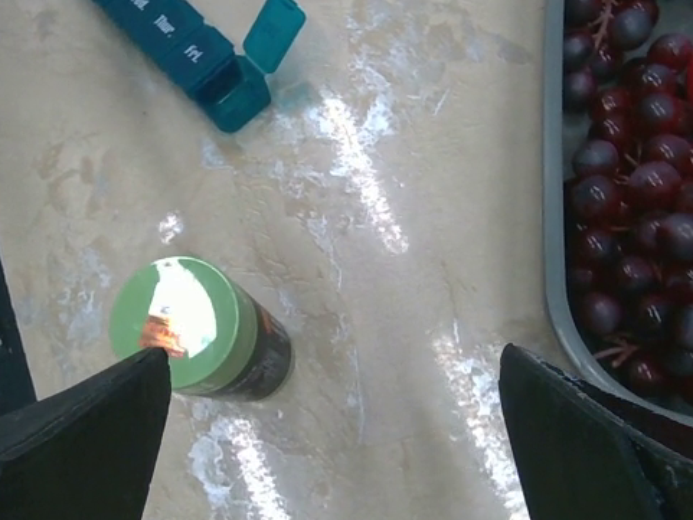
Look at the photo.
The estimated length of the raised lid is 40 millimeters.
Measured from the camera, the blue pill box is 341 millimeters away.
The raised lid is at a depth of 314 millimeters.
